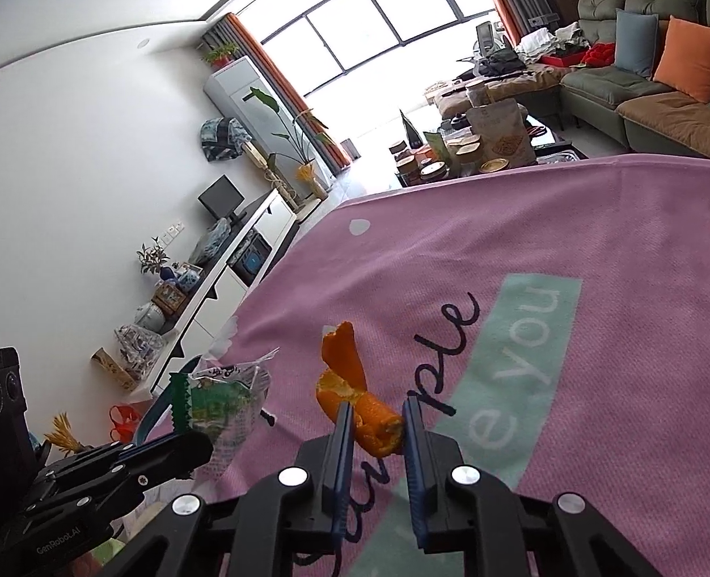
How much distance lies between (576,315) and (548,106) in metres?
2.203

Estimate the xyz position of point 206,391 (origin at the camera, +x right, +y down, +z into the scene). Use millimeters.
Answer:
(-71, 47, 149)

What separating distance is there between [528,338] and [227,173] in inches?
122.82

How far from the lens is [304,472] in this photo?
72 millimetres

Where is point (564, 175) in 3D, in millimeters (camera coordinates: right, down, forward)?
(155, -90, 218)

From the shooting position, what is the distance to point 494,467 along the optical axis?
11.2 cm

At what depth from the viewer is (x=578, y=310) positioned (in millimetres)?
141

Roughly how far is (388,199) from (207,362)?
241 millimetres

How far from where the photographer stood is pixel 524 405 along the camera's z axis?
12.4 cm

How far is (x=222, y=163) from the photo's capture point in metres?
2.809

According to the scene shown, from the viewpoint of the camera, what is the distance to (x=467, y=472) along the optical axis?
70mm

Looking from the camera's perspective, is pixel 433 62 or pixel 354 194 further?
pixel 433 62

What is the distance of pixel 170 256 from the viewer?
82.75 inches

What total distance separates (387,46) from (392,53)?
12.8 centimetres

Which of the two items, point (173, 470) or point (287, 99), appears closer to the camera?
point (173, 470)

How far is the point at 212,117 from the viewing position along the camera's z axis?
286.5 cm

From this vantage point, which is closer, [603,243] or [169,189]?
[603,243]
